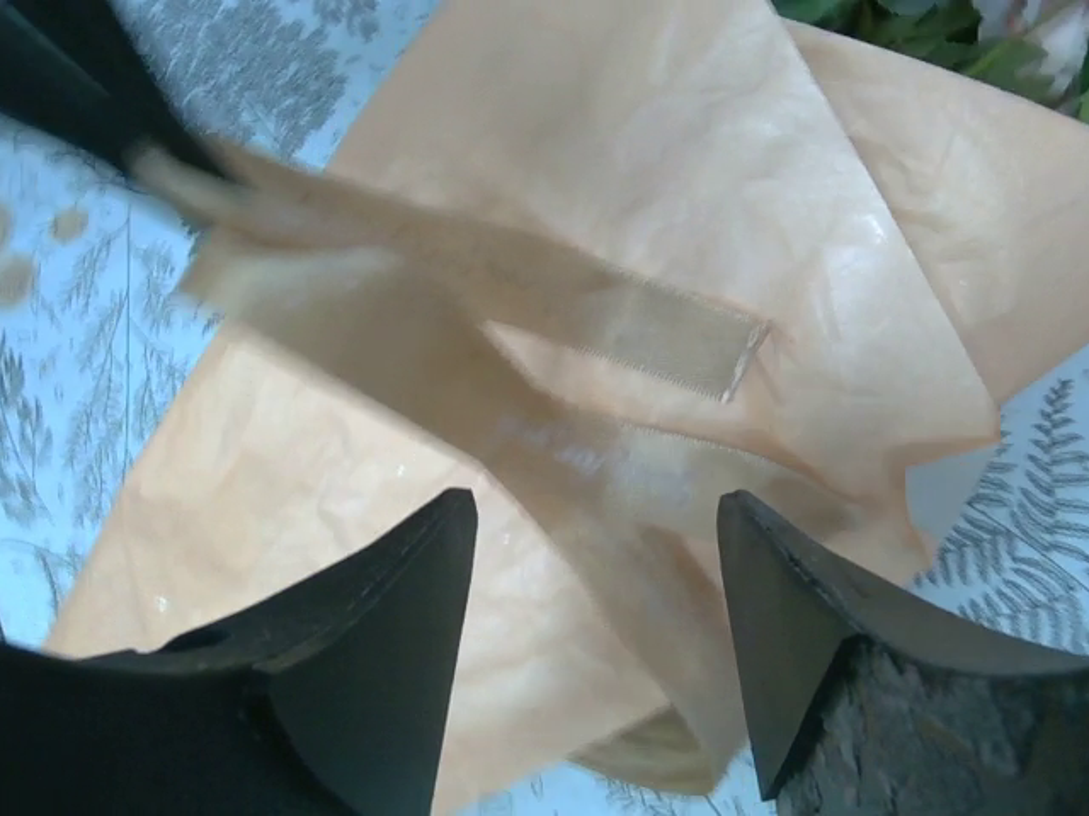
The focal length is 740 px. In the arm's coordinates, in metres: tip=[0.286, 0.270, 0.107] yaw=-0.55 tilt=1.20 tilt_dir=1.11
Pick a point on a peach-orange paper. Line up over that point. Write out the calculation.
Peach-orange paper: pixel (625, 126)
Spot straight below the gripper: (651, 550)
Gap right in the picture ≈ 0.004 m
Gap up in the picture ≈ 0.107 m
Picture right, in the arm's axes = (cos(yaw), sin(yaw)) = (cos(-0.55), sin(-0.55)) = (0.853, -0.523)
Picture up, in the arm's axes = (-sin(yaw), cos(yaw)) = (0.523, 0.853)
Move = gap right × picture right + gap up × picture up = 0.004 × (0.853, -0.523) + 0.107 × (0.523, 0.853) = (0.059, 0.089) m
New position = tip + move = (0.286, 0.270) + (0.059, 0.089) = (0.345, 0.359) m
Distance to move = √(0.059² + 0.089²) = 0.107 m
Lined up before the move (within 0.02 m)? 0.107 ≥ 0.02, so no
